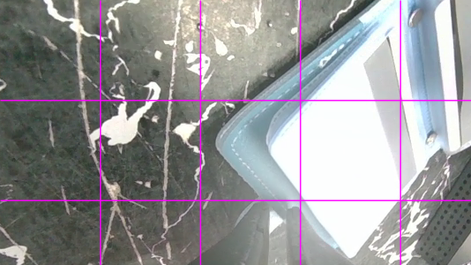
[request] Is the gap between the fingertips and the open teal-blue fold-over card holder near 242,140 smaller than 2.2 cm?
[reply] no
